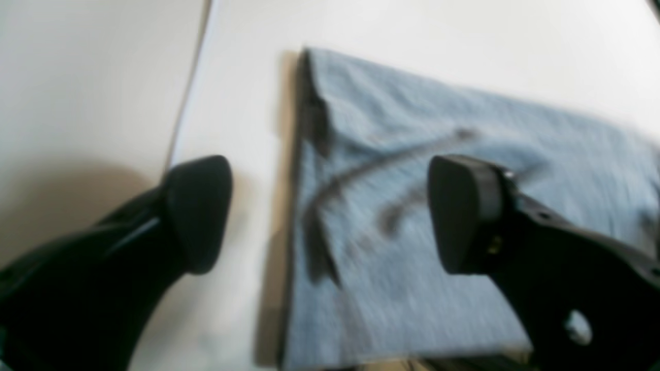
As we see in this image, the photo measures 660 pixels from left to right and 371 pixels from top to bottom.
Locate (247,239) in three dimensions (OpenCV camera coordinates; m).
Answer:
(-0.050, 0.029, 0.158)

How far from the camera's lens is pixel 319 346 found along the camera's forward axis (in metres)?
0.163

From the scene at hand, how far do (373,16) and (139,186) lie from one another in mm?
189

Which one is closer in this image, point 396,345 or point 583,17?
point 396,345

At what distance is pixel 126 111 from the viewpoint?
0.149 meters

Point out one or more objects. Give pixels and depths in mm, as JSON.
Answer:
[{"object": "t-shirt", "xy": [406, 182], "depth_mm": 195}, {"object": "bare table", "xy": [243, 103], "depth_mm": 167}]

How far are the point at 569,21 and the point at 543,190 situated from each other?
175 mm

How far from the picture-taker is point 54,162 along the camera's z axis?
0.136 meters

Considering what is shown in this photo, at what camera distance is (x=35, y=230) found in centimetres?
13.0

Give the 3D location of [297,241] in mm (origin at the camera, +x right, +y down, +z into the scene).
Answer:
(-22, 31, 164)

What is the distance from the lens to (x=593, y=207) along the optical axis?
247mm

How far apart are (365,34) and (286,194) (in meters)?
0.128

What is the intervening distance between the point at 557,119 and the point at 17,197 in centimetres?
37.7

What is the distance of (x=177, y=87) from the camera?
157 mm

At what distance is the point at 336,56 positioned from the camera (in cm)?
18.7

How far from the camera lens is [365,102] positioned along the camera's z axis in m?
0.190

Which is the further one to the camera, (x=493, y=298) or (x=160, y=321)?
(x=493, y=298)
